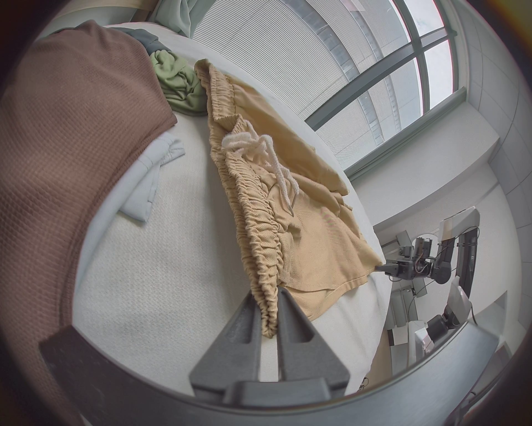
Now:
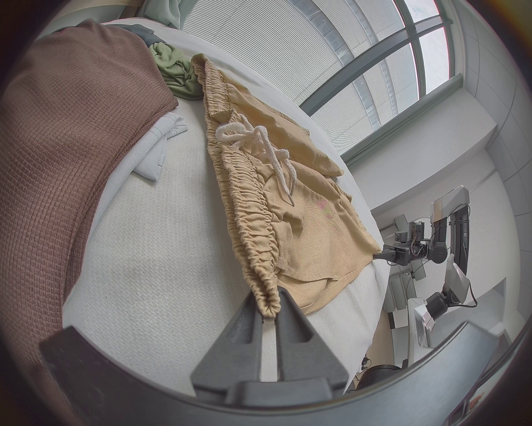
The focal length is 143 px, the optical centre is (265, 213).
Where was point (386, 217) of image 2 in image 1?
[388, 233]
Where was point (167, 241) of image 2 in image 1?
[158, 296]
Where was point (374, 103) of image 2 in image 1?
[378, 117]
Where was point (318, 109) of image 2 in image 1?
[322, 125]
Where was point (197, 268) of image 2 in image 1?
[192, 323]
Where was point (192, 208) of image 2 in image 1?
[185, 254]
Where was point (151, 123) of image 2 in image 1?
[140, 151]
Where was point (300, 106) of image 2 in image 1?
[305, 120]
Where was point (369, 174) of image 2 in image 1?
[371, 190]
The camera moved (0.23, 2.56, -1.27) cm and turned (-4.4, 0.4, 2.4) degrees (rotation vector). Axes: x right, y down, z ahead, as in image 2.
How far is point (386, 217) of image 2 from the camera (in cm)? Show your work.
Match in image 1: (388, 233)
Lens distortion: too large to triangulate
Depth by eye ≈ 196.6 cm
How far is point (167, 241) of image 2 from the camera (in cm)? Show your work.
Match in image 1: (158, 296)
Lens distortion: too large to triangulate
Depth by eye ≈ 7.5 cm
